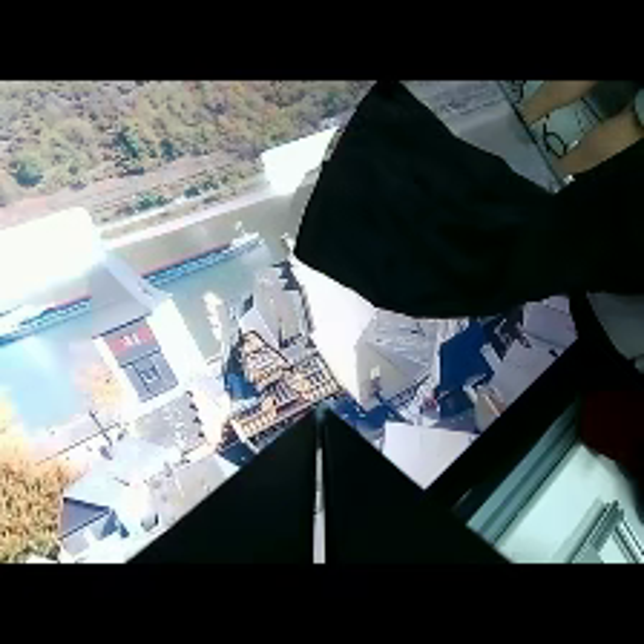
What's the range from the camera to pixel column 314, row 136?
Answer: Around 31.1 in
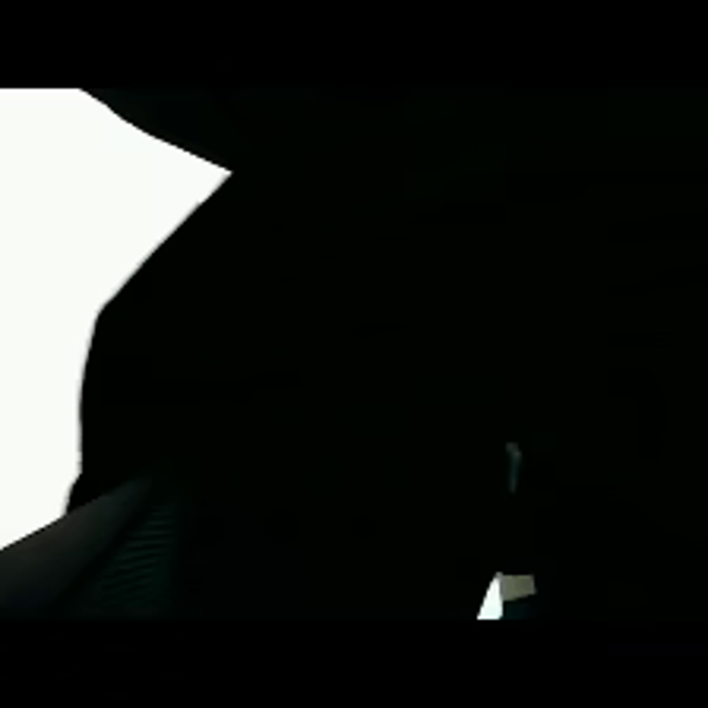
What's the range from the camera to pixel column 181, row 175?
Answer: Around 11.4 in
